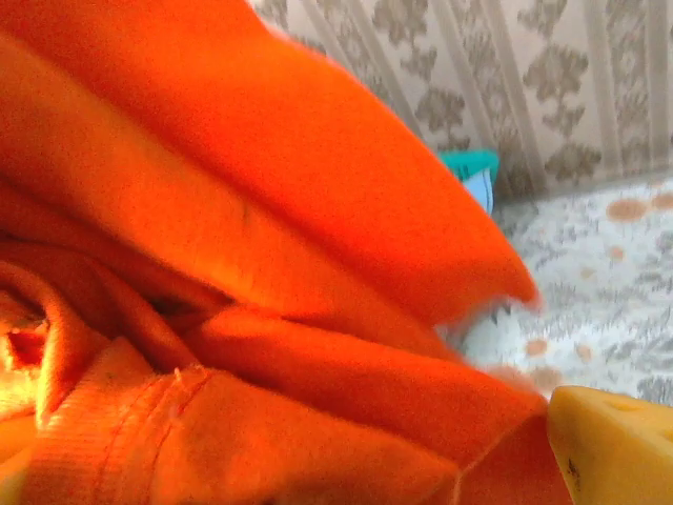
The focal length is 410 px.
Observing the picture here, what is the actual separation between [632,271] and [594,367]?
0.401ft

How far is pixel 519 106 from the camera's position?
1.698 ft

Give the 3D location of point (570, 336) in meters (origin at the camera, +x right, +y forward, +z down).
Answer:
(0.246, 0.433, 0.089)

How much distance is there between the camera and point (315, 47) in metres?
0.533

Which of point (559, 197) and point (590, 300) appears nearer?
point (590, 300)

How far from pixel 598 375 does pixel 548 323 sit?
74 mm

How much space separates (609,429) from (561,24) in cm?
49.6

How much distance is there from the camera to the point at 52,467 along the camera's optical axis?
0.218 feet

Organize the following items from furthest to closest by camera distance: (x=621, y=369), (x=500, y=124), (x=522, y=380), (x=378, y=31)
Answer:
(x=500, y=124)
(x=378, y=31)
(x=522, y=380)
(x=621, y=369)

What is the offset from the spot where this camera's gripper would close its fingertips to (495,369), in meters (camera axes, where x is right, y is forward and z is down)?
(0.171, 0.358, 0.094)

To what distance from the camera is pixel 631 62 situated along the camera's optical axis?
17.58 inches

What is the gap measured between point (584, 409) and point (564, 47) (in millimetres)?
497

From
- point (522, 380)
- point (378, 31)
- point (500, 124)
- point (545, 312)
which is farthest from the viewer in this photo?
point (500, 124)

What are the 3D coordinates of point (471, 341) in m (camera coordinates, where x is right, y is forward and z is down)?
(0.158, 0.489, 0.106)

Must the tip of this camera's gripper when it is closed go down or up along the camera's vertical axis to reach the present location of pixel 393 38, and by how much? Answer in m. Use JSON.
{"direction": "up", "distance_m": 0.296}

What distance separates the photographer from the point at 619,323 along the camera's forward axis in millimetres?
417

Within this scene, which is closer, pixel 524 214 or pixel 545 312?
pixel 545 312

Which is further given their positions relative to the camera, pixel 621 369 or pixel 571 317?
pixel 571 317

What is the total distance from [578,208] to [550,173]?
7.3 centimetres

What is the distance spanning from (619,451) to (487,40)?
0.501 meters

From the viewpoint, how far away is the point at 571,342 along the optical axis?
0.429m

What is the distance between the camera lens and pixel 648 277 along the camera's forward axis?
432mm

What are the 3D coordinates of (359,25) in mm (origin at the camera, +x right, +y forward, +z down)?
(24, 497, -276)

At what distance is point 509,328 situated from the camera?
47.4 centimetres

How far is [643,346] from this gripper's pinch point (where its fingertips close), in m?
0.422

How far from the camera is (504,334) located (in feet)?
1.555
